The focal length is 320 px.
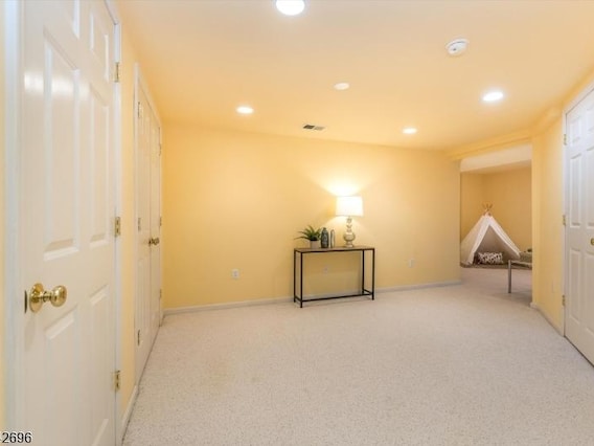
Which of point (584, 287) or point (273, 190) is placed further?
point (273, 190)

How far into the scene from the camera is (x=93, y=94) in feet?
4.37

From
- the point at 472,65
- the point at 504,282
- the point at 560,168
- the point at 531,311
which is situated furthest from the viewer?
the point at 504,282

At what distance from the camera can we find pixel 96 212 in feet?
4.46

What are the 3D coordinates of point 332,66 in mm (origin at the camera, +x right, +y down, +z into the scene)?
(256, -1130, 2295)

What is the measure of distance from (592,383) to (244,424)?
2307 mm

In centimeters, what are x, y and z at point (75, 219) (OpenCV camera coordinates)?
(-78, -1, 116)

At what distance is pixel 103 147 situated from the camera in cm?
144

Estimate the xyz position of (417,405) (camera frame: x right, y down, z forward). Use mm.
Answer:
(728, 1096, 1886)

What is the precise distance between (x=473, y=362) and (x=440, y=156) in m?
3.59

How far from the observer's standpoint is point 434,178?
5.09 meters

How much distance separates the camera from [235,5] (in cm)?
170

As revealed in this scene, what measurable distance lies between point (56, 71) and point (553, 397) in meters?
2.96

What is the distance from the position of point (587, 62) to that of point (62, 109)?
10.3 ft

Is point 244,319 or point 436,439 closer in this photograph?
point 436,439

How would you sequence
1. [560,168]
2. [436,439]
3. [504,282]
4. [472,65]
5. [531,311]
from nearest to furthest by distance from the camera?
[436,439] < [472,65] < [560,168] < [531,311] < [504,282]

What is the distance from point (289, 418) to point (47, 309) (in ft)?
4.52

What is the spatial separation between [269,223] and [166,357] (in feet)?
6.60

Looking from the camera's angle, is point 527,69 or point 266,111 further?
point 266,111

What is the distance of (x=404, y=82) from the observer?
253 cm

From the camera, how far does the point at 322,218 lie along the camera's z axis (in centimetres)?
445

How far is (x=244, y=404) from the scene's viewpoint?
1.95 m

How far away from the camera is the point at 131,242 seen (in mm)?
1938
